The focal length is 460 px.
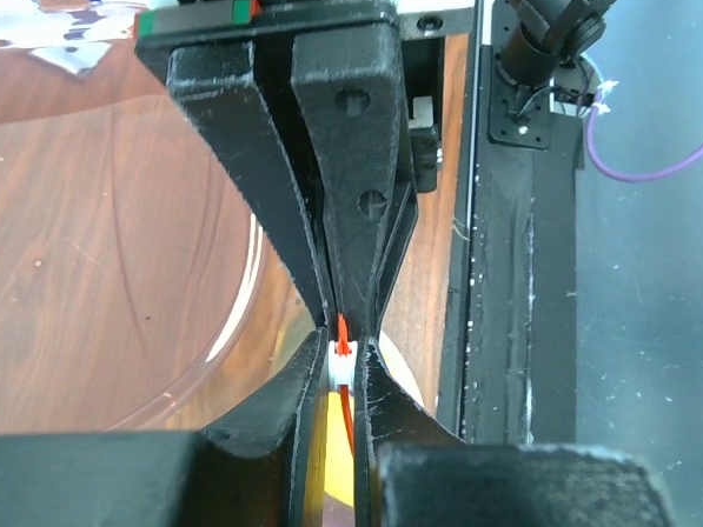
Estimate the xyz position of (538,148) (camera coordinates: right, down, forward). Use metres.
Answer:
(0.207, -0.127, 0.499)

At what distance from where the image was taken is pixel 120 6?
0.487m

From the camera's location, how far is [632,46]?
557mm

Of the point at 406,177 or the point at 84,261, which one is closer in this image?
the point at 406,177

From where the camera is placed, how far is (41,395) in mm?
383

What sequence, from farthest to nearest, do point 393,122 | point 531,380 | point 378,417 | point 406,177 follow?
point 531,380 → point 406,177 → point 393,122 → point 378,417

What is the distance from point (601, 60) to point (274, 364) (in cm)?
52.0

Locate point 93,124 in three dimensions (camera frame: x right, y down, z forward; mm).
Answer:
(-248, -134, 450)

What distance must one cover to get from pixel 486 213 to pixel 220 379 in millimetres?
307

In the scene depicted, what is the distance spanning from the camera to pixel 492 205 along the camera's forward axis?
47.8 centimetres

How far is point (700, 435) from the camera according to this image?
43.1 cm

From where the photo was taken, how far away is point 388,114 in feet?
0.338

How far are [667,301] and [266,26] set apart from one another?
20.27 inches

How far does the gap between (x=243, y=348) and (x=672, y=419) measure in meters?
0.420

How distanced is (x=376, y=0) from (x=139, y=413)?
0.389 meters

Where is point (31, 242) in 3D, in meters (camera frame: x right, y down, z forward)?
(-0.284, -0.018, 0.414)

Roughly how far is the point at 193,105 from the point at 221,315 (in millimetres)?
333

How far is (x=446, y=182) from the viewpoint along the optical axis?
481mm

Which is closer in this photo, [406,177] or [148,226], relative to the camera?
[406,177]

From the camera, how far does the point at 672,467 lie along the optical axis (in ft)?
1.380

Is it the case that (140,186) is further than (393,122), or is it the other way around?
(140,186)

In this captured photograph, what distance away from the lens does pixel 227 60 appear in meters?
0.101

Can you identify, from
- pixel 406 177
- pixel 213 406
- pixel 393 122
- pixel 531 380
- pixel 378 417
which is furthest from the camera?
pixel 531 380
